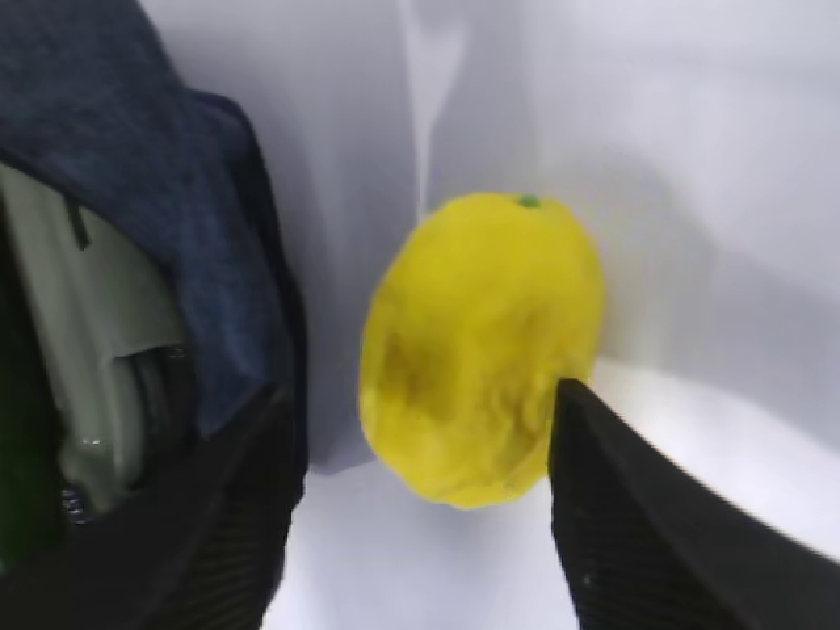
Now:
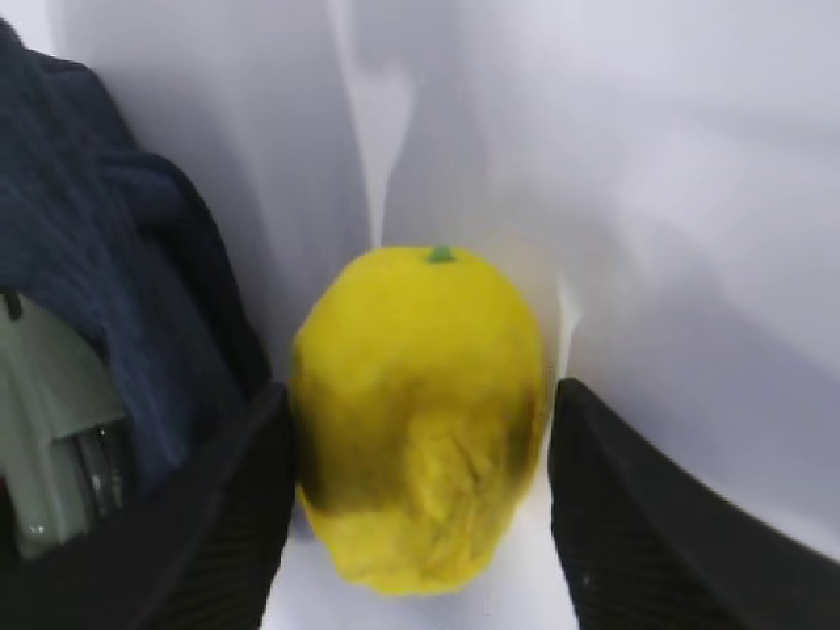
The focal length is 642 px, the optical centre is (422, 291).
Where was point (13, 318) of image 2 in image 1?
[81, 247]
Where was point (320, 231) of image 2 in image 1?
[366, 182]
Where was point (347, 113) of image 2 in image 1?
[400, 69]
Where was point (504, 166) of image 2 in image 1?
[552, 118]
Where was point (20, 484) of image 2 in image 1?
[80, 399]
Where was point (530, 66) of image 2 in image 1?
[584, 25]
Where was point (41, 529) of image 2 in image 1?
[96, 442]
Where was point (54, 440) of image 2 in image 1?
[116, 359]
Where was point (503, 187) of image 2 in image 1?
[550, 138]
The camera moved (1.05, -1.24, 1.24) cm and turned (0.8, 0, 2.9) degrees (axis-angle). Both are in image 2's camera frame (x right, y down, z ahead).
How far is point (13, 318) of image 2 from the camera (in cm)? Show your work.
Same point in image 1: (81, 247)
Lens distortion: small
Corrected for the turn = (81, 247) rotated by (-0.8, 0, -2.9) degrees = (80, 273)
Disparity in x = 80 - 13 = 67 px
Pixels from centre = 80 - 422 = -342 px
Depth = (focal length × move right - pixels from centre × move ahead) / disparity = (642 × 1.05 - (-342) × 1.24) / 67 = (674.1 - (-424.08)) / 67 = 1098.18 / 67 = 16.4 cm
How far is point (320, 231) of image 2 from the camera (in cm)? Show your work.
Same point in image 1: (366, 182)
Lens distortion: small
Corrected for the turn = (366, 182) rotated by (-0.8, 0, -2.9) degrees = (361, 194)
Disparity in x = 361 - 320 = 41 px
Pixels from centre = 361 - 422 = -61 px
Depth = (focal length × move right - pixels from centre × move ahead) / disparity = (642 × 1.05 - (-61) × 1.24) / 41 = (674.1 - (-75.64)) / 41 = 749.74 / 41 = 18.3 cm
